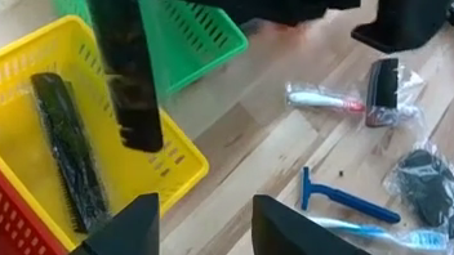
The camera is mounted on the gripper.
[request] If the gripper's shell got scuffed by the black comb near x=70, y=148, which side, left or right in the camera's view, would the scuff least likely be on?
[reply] right
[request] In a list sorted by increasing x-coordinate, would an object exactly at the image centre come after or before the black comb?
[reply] after
